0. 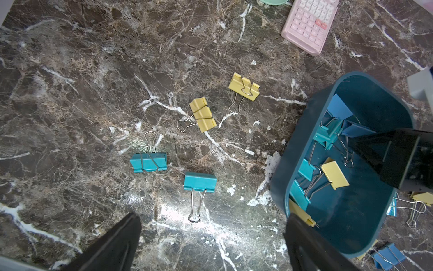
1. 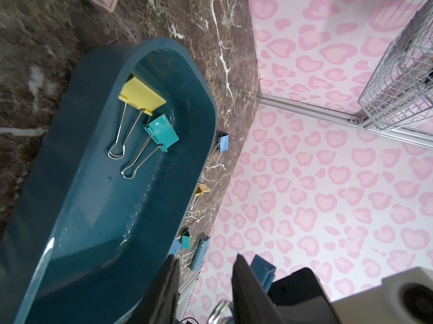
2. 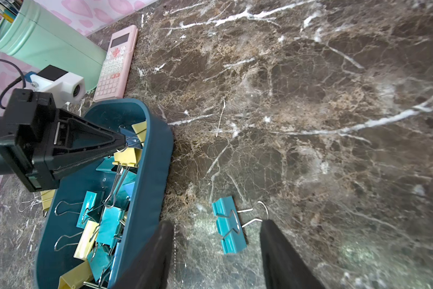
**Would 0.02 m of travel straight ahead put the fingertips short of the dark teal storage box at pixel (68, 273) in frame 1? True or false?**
true

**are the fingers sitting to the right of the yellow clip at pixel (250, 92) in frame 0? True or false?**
false

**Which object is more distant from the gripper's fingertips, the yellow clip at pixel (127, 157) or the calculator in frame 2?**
the calculator

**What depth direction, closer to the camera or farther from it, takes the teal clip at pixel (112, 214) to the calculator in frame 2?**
farther

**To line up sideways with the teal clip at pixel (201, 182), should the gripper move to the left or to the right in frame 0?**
left

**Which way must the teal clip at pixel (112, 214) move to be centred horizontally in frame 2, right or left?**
right

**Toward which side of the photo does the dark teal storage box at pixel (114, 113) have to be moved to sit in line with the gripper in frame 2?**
right

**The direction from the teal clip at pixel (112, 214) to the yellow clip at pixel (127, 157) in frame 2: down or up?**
up

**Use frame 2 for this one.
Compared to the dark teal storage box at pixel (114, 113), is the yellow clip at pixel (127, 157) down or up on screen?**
down

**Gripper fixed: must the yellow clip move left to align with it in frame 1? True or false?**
false

